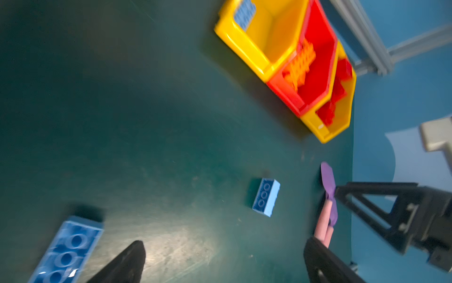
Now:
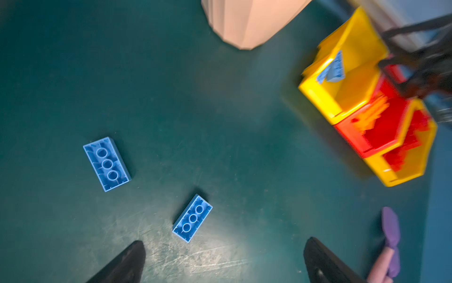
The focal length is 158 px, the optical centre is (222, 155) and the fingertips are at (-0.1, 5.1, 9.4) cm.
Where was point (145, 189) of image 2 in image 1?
out of view
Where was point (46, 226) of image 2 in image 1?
out of view
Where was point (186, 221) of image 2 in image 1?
[52, 268]
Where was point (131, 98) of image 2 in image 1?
out of view
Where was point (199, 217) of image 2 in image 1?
[82, 250]
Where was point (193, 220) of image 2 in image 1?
[68, 261]
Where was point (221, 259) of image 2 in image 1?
out of view
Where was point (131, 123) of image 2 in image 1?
out of view
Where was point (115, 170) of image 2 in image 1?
out of view
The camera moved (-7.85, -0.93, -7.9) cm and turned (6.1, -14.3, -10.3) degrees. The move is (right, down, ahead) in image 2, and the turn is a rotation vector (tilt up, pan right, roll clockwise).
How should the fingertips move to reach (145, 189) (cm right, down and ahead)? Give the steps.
Same point in image 1: out of view, so can't triangulate
Depth by eye ≈ 25.3 cm
Right of the camera ≈ -12.2 cm
Down from the camera ≈ 5.0 cm
From the fingertips = (right, down, depth) - fingertips = (-12.2, 5.0, 25.3) - (-0.1, 5.1, 9.4) = (-12.1, -0.1, 15.9) cm
Between the fingers? no
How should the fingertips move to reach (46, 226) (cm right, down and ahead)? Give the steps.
Same point in image 1: out of view, so can't triangulate
Depth by eye ≈ 21.2 cm
Right of the camera ≈ -23.8 cm
Down from the camera ≈ 8.8 cm
From the fingertips = (right, down, depth) - fingertips = (-23.8, 8.8, 21.2) - (-0.1, 5.1, 9.4) = (-23.7, 3.7, 11.8) cm
Between the fingers? no
